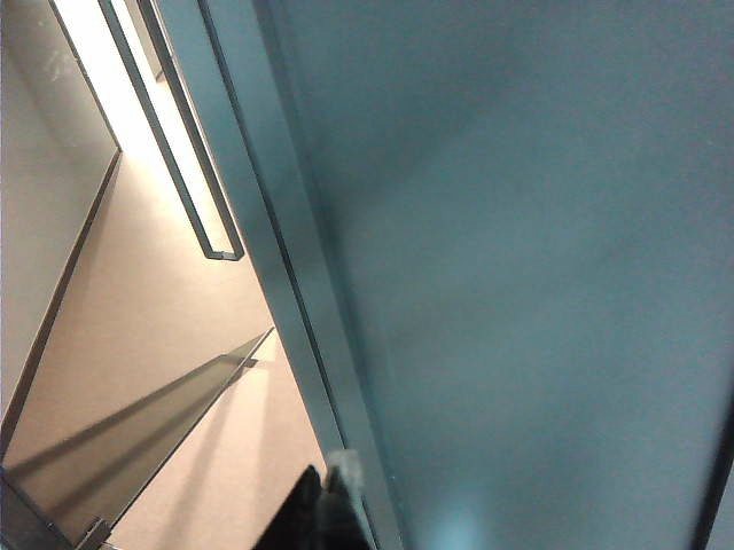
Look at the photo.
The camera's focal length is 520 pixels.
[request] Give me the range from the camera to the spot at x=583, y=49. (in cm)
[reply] Maybe 20.2 centimeters.
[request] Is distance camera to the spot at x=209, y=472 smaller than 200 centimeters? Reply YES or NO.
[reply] YES
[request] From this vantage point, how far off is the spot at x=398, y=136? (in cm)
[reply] 24.1 centimeters or so.
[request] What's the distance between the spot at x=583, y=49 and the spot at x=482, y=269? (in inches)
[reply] About 4.3 inches apart.
